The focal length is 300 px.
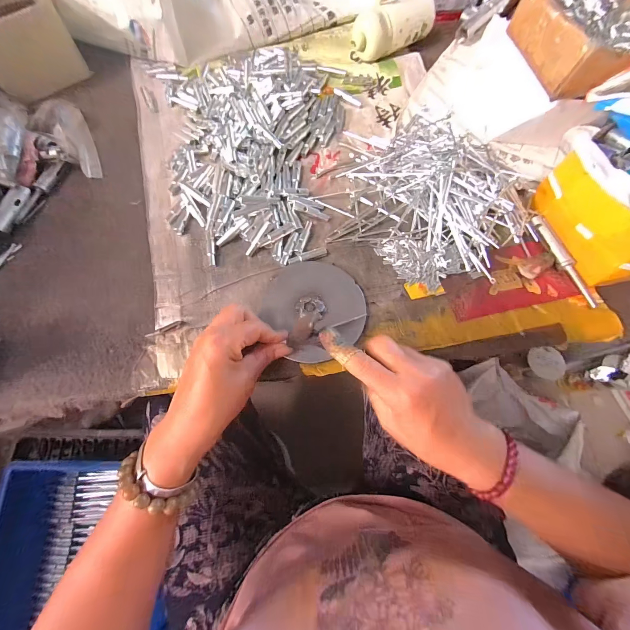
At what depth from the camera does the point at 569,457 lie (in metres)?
0.641

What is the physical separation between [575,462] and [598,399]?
1.147 feet

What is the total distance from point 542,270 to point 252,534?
20.11 inches

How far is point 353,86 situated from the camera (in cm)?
51.9

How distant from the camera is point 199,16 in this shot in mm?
502

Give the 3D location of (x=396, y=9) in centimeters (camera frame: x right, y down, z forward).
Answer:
(13.1, -49.3, 48.8)

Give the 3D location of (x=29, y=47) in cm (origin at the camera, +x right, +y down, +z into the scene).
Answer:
(-43.9, -41.2, 46.5)

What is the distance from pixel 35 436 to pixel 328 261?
687 millimetres

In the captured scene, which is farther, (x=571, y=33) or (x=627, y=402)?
(x=627, y=402)

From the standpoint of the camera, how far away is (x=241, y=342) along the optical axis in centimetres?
28.1

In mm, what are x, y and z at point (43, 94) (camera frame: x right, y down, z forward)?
(-444, -362, 497)

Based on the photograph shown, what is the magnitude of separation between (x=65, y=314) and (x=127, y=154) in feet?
0.853

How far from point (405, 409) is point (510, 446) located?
104 mm

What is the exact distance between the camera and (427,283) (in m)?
0.378

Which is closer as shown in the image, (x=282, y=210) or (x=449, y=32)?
(x=282, y=210)

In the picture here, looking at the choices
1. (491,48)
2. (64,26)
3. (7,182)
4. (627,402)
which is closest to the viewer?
(7,182)

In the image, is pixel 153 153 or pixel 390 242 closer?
pixel 390 242

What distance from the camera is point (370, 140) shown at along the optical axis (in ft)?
1.566

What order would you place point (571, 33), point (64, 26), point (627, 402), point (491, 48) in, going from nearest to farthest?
point (571, 33)
point (64, 26)
point (491, 48)
point (627, 402)

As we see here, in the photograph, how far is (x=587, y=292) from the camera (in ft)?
1.207

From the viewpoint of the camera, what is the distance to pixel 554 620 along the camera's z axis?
9.60 inches

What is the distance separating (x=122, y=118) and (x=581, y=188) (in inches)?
25.57

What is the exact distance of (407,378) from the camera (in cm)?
25.5
